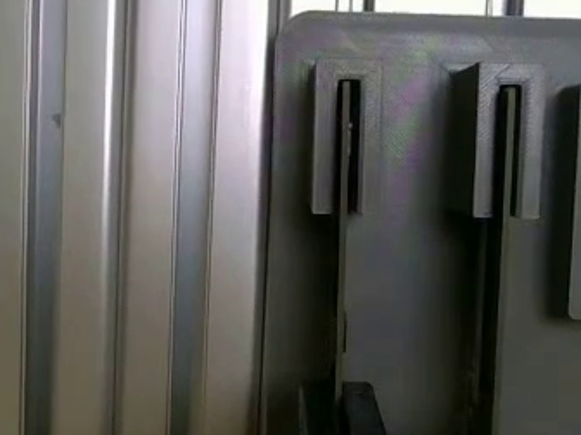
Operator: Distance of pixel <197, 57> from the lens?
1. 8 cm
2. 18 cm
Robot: 2.
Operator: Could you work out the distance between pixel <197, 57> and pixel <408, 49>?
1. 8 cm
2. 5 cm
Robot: 2.
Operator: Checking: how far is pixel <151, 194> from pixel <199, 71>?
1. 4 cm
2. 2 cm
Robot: 1.
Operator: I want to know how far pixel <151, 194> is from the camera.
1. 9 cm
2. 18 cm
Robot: 2.
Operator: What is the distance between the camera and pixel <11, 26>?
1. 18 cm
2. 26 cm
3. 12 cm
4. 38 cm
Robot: 1.
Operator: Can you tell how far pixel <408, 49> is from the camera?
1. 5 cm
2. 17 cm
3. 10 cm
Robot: 2.
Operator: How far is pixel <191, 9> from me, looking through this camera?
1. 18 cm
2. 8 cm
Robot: 1.
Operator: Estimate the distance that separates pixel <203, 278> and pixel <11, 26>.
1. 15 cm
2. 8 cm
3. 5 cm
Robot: 2.
